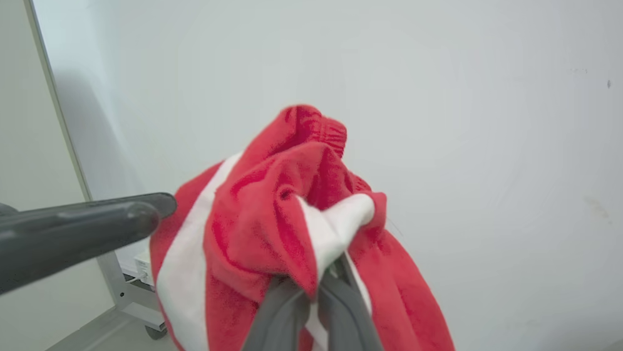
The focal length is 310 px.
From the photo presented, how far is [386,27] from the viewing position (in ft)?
1.580

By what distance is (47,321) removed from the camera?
25.70 inches

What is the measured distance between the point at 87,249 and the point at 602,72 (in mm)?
526

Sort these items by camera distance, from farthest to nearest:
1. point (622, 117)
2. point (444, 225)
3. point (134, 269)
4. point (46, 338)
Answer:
point (134, 269), point (46, 338), point (444, 225), point (622, 117)

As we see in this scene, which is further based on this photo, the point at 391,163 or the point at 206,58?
the point at 206,58

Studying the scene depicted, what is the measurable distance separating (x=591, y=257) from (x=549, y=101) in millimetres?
235

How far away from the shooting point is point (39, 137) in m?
0.671

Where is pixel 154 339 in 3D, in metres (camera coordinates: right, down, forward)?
(-0.469, 0.483, 0.845)

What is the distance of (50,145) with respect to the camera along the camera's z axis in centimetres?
68.8

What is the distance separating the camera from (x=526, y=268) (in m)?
0.458

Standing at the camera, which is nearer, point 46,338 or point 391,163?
point 391,163

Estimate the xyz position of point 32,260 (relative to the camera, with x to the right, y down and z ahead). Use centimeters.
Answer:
(-8.1, 2.4, 8.4)

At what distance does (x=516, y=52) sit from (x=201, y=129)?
618mm

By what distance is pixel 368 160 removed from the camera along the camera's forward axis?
54.7 centimetres

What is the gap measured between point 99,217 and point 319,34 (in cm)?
50.5

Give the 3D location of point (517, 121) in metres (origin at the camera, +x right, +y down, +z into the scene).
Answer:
(0.284, -0.074, 0.423)

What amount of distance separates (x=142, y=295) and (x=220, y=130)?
1.788 feet

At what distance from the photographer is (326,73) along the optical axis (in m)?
0.546

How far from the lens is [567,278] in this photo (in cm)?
43.1

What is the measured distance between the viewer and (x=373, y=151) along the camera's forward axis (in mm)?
538

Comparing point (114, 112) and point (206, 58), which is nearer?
point (206, 58)

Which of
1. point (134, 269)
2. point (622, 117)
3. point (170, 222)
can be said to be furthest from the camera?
point (134, 269)

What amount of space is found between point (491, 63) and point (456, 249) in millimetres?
290
